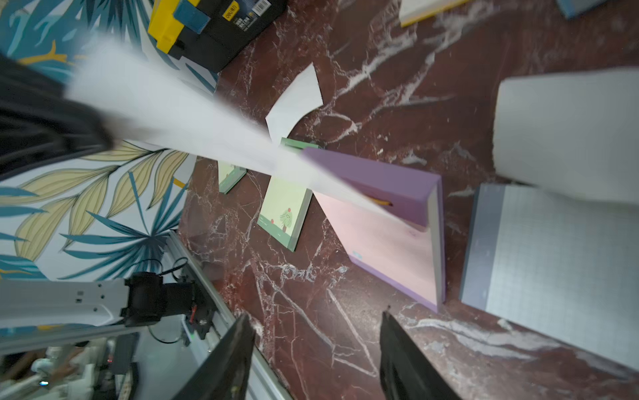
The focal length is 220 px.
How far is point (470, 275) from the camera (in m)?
0.18
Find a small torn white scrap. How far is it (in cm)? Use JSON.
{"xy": [300, 99], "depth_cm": 37.8}
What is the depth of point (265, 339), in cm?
34.6
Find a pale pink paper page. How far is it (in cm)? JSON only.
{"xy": [380, 240], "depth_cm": 16.3}
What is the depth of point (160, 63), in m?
0.63
